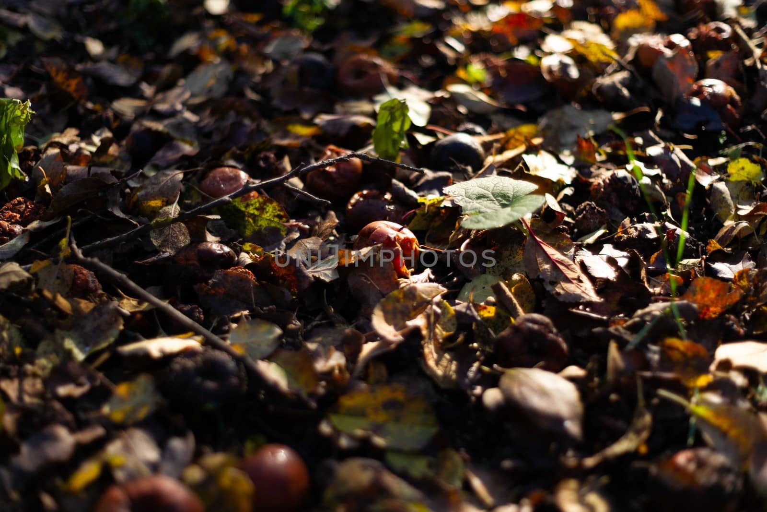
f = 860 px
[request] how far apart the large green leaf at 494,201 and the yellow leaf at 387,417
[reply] About 17.8 centimetres apart.
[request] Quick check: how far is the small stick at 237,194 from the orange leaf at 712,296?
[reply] They're about 33.9 centimetres apart.
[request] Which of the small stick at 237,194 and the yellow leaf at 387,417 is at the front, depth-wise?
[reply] Going with the yellow leaf.
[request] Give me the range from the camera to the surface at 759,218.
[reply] The surface at 759,218 sits about 64.9 centimetres away.
